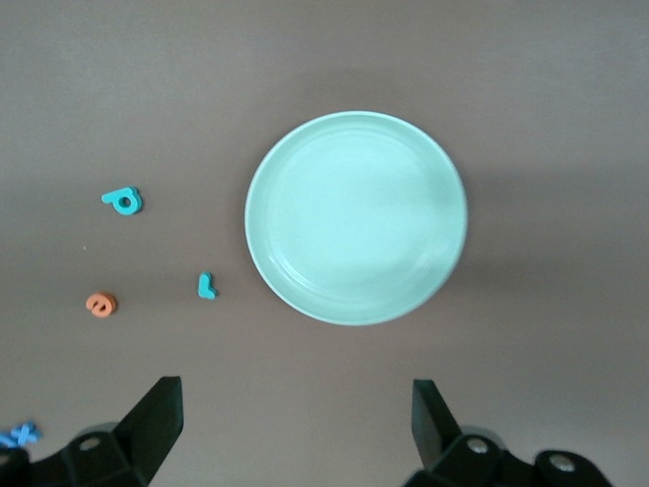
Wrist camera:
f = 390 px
(1) Point to a green plate. If something is missing from the image, reply "missing".
Solution: (355, 217)
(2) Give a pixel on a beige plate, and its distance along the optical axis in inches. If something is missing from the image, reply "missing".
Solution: missing
